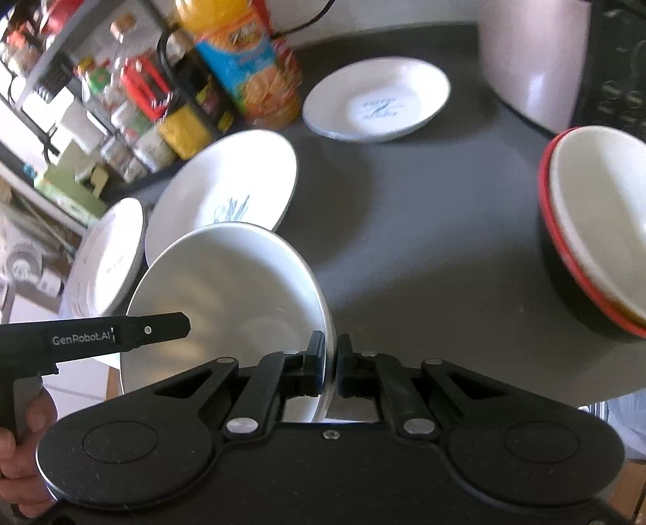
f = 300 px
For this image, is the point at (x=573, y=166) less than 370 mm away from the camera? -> Yes
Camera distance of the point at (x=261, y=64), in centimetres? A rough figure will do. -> 30 cm
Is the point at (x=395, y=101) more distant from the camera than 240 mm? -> Yes
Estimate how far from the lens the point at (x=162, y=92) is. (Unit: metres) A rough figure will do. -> 0.30 m
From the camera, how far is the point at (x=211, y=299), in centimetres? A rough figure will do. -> 19 cm
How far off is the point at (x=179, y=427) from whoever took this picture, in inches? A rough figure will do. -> 2 in
